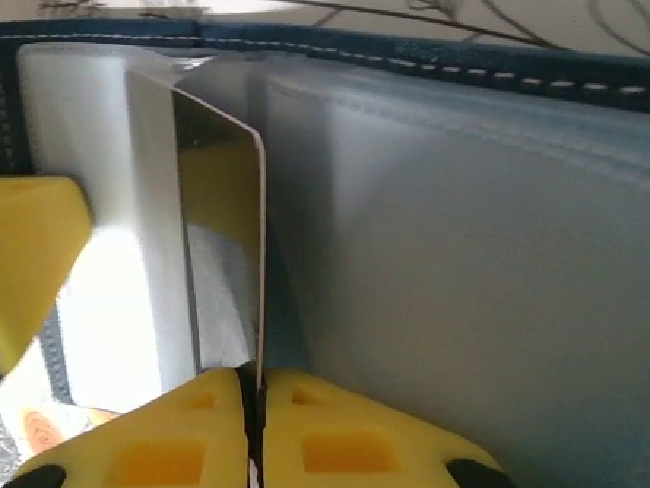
Measured along the approach axis, the fingertips are short of the card holder located at (433, 48) by 0.007 m.
The camera is separated from the dark grey credit card located at (221, 237) by 0.104 m.
Depth aside, aligning with the card holder located at (433, 48) needs a move of 0.024 m right and 0.055 m up.
According to the wrist camera, the dark grey credit card located at (221, 237) sits relative to the claw's center line at 0.018 m up.
